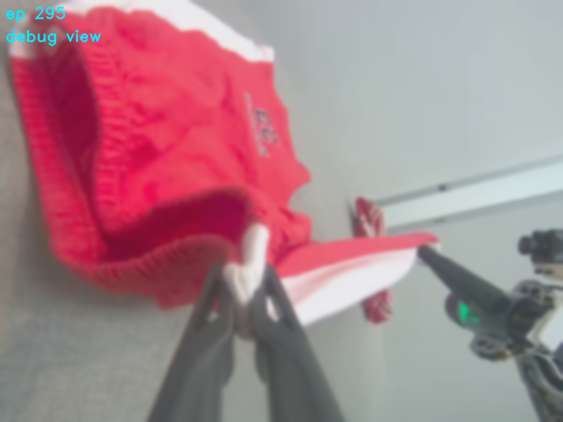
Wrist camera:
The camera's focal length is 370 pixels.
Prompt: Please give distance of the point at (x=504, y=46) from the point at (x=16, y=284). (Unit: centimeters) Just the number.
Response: 101.8

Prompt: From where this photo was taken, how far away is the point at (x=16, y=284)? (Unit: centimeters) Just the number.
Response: 14.1

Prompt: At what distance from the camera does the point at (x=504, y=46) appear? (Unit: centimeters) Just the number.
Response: 87.4

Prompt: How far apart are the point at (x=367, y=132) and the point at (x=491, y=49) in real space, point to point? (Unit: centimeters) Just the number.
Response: 33.9

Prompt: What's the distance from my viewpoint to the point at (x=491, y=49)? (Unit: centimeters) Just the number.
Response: 87.8

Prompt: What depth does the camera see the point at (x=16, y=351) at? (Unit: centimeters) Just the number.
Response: 13.7

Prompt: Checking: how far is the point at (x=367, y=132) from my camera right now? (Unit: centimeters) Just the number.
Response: 110.2

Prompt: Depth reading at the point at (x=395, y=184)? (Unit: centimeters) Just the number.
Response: 107.4

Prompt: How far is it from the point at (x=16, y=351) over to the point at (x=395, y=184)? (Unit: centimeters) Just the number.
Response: 103.5

